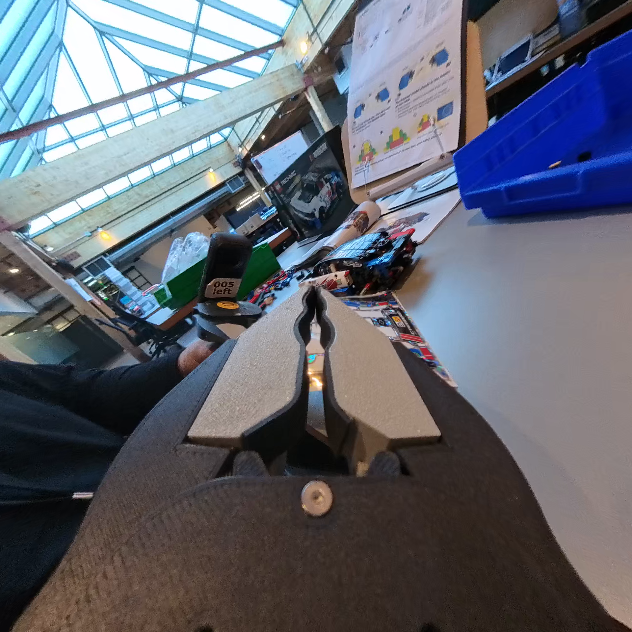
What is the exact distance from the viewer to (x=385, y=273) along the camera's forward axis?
1.199 feet

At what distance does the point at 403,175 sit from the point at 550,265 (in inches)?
17.60

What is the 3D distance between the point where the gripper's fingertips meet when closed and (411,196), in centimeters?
70.0

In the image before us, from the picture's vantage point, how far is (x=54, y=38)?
171.73 inches

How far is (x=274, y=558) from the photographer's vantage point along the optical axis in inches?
1.67

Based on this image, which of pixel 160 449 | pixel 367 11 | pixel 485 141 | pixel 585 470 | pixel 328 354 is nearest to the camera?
pixel 160 449

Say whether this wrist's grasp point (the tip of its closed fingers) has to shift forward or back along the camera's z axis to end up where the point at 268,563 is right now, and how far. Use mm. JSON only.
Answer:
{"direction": "back", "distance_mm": 111}

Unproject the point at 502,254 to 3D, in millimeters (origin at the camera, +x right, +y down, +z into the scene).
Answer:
(212, -70, 301)

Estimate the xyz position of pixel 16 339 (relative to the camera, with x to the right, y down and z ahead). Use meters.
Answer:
(-5.367, 0.428, 4.754)

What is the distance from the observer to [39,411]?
12.54 inches

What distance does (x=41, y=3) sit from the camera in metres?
4.03

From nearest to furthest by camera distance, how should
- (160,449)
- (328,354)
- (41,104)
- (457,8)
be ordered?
(160,449) → (328,354) → (457,8) → (41,104)

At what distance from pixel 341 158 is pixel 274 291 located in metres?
0.44

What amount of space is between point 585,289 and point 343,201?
75.4cm

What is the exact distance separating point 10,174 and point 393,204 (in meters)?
6.86

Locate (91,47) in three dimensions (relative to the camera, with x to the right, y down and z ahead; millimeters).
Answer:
(-4039, -4827, 4774)

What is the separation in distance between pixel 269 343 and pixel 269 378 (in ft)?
0.05

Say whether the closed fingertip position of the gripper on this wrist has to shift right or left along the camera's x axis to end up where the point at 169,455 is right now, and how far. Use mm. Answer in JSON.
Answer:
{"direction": "left", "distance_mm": 33}

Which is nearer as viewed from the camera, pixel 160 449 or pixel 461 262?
pixel 160 449

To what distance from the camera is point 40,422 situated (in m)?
0.31

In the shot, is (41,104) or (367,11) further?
(41,104)

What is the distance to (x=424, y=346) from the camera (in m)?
0.26

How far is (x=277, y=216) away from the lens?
369.6cm

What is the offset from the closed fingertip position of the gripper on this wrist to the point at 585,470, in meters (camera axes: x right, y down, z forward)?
(0.132, 0.089, -0.024)

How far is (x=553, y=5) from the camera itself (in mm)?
1166

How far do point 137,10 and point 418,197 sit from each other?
7.34 m

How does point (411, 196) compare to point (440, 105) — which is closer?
point (440, 105)
